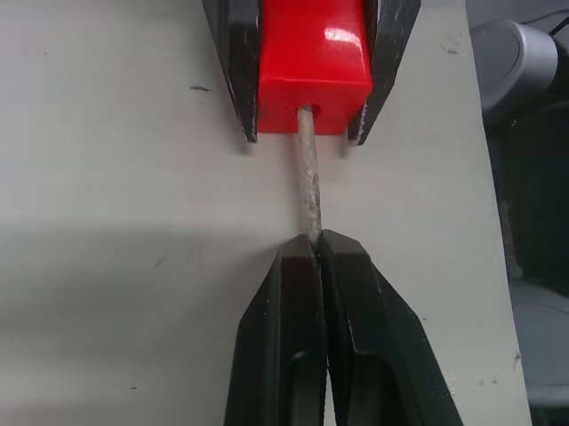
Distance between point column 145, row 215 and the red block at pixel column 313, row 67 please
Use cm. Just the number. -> 6.2
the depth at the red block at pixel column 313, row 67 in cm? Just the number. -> 8.8
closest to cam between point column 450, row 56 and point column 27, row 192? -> point column 27, row 192
